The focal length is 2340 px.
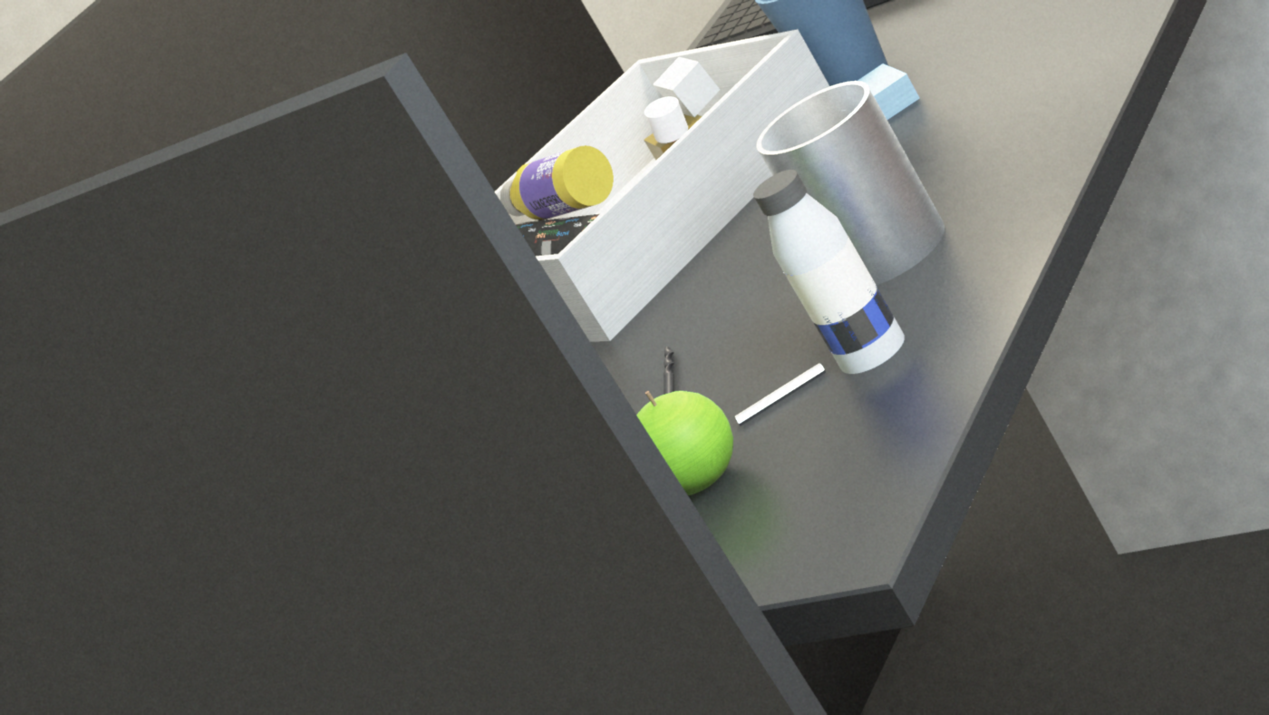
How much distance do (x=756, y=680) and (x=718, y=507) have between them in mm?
293

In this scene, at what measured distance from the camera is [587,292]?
1694 millimetres

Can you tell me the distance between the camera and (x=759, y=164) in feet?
5.902

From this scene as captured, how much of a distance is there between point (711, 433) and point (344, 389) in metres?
0.347

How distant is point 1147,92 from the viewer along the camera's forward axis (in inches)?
63.34

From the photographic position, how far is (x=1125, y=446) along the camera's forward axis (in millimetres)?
2612

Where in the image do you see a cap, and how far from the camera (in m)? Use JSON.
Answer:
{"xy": [666, 120], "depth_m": 1.841}

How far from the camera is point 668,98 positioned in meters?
1.857

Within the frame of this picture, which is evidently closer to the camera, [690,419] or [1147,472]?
[690,419]

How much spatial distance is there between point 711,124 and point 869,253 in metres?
0.278

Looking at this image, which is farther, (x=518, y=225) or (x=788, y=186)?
(x=518, y=225)

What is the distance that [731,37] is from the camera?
83.17 inches

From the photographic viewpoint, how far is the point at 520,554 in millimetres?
1127

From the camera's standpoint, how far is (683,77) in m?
1.862

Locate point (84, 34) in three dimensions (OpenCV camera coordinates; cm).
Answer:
(-47.2, -27.7, 200.3)

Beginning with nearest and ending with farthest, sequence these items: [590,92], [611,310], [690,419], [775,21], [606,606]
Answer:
1. [606,606]
2. [690,419]
3. [611,310]
4. [775,21]
5. [590,92]

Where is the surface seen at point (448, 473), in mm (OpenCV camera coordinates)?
(-89, 55, 1113)

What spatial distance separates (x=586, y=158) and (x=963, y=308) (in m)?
0.431

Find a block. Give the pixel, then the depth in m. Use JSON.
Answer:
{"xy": [687, 85], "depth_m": 1.865}
